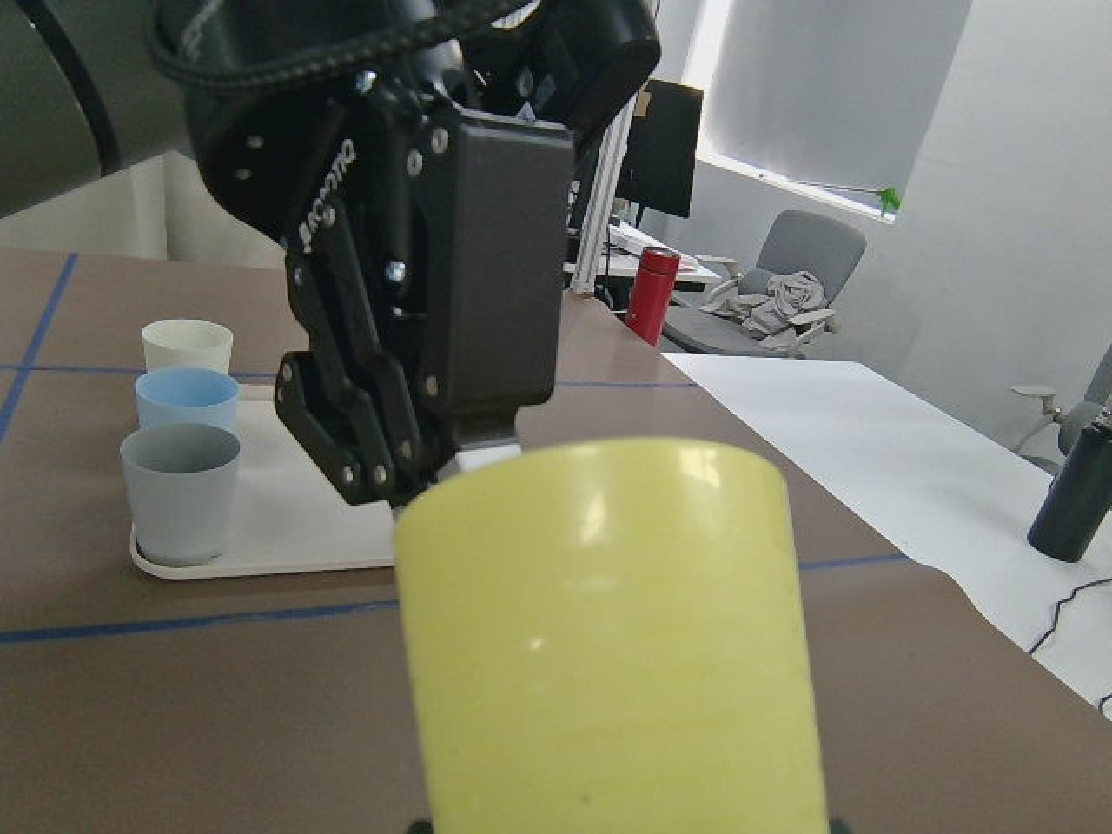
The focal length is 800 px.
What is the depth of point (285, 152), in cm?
24.1
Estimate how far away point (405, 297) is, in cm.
22.3
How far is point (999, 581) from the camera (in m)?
1.005
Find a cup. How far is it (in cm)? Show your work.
Position in the image: (205, 450)
Edges: (180, 424), (180, 565)
Size in pixels = 565 - 424 = 141 px
Physical size: about 10.1 cm
Distance = focal length * physical size / size in pixels = 800 * 10.1 / 141 = 57.3 cm
